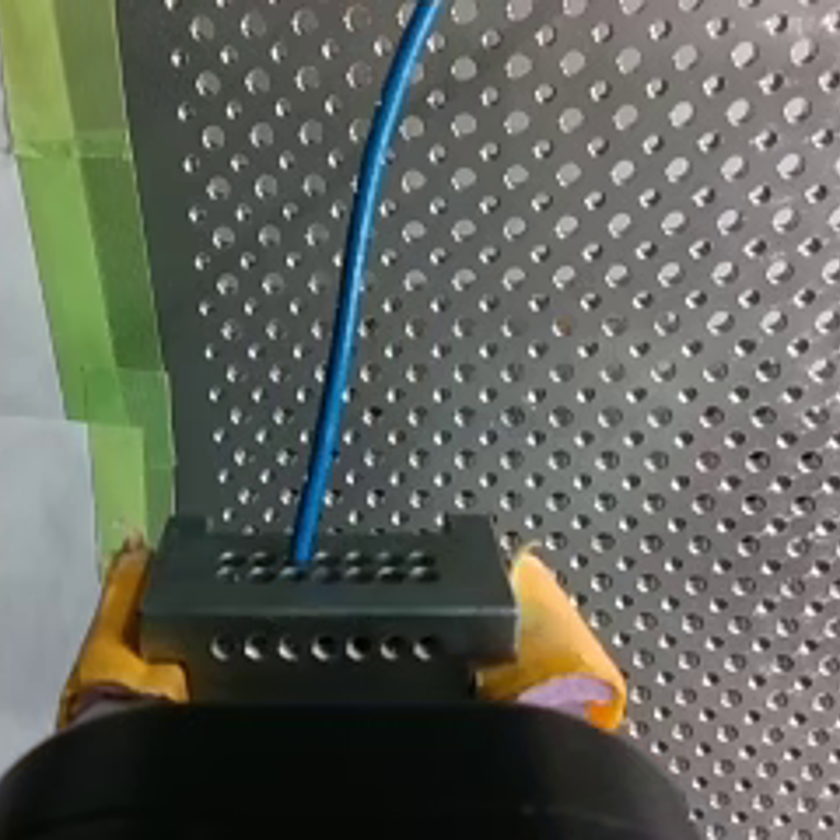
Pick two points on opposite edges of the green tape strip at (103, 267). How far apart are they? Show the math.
Actual size ≈ 4.8 cm
Endpoints: (42, 276), (146, 261)
Apparent size = √((146 - 42)² + (276 - 261)²) = 105 px
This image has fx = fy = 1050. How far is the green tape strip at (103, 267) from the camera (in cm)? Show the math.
Distance from the camera = focal length · actual size / apparent size = 1050 · 4.8 / 105 = 48.0 cm
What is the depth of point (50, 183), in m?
0.442
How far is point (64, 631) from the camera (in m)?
0.544
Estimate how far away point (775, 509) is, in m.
0.450
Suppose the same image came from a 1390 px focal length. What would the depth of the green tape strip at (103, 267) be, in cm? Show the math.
Distance from the camera = focal length · actual size / apparent size = 1390 · 4.8 / 105 = 63.5 cm
